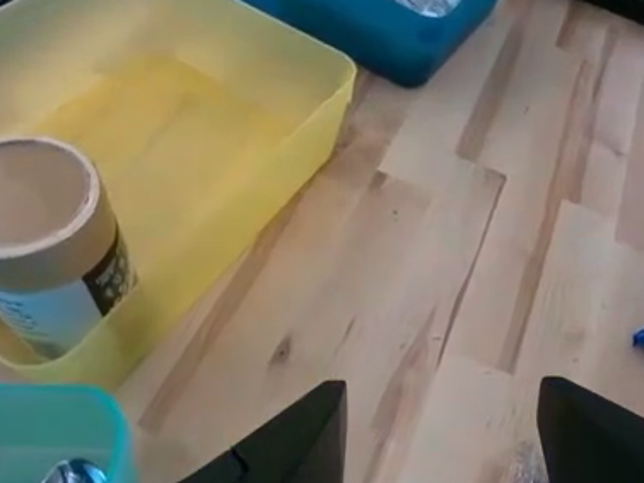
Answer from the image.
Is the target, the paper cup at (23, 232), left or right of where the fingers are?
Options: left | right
left
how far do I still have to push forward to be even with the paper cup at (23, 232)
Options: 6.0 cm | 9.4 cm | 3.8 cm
9.4 cm
